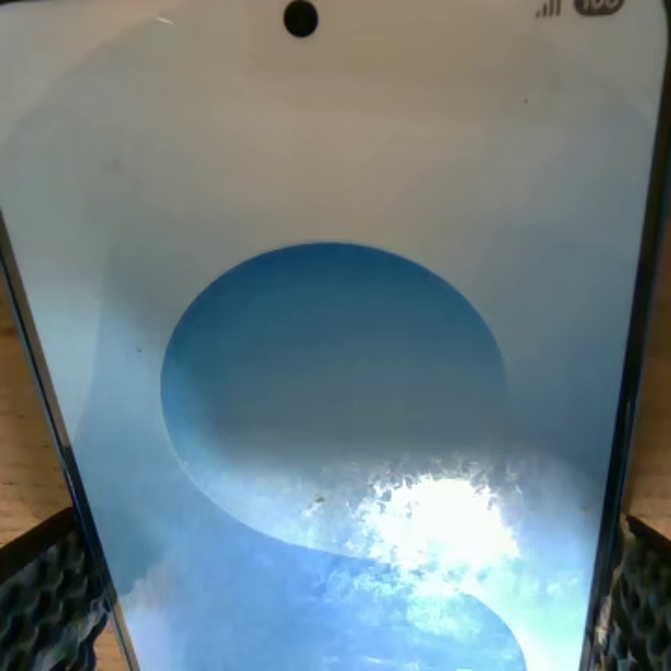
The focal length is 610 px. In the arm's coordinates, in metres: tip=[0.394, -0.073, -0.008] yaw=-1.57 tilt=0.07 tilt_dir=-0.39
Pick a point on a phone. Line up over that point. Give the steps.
Phone: at (325, 192)
Going straight down, the gripper lands at: (351, 550)
Gap right in the image ≈ -0.003 m
Gap up in the image ≈ 0.057 m
Image right, in the arm's axes = (cos(yaw), sin(yaw)) = (cos(-1.57), sin(-1.57)) = (0.001, -1.000)
Image up, in the arm's axes = (-sin(yaw), cos(yaw)) = (1.000, 0.001)
Move = gap right × image right + gap up × image up = -0.003 × (0.001, -1.000) + 0.057 × (1.000, 0.001) = (0.057, 0.003) m
Goal = tip + move = (0.394, -0.073) + (0.057, 0.003) = (0.451, -0.070) m
Length of the move = √(0.057² + 0.003²) = 0.057 m
Lined up before the move (within 0.02 m)? 0.057 ≥ 0.02, so no
